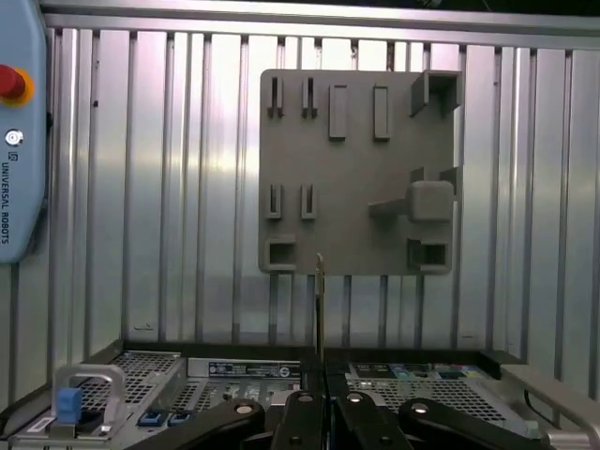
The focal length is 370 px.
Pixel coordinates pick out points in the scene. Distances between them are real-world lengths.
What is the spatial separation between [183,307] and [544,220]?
1.332ft

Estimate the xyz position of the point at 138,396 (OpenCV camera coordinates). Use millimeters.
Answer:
(-127, 131, 291)

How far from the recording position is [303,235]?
15.53 inches

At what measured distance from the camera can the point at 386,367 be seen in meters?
0.38

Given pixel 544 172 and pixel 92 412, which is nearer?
pixel 92 412

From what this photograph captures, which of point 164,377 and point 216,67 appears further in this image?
point 216,67

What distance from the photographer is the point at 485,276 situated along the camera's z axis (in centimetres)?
40.5

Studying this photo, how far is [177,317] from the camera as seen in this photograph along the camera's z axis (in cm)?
39.7

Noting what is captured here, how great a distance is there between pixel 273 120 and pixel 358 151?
0.10 m

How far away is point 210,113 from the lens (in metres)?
0.40

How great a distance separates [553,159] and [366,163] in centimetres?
21.2

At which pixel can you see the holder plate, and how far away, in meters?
(356,141), 0.394 meters

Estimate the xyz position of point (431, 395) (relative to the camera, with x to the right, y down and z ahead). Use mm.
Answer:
(113, 140, 313)

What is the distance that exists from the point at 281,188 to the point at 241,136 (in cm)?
7.4

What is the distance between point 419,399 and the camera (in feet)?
0.36

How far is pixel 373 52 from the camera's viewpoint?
40.2 cm

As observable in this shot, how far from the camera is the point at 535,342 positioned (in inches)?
15.97

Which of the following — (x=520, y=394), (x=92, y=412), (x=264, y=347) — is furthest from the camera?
(x=264, y=347)

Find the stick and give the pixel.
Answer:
(319,300)
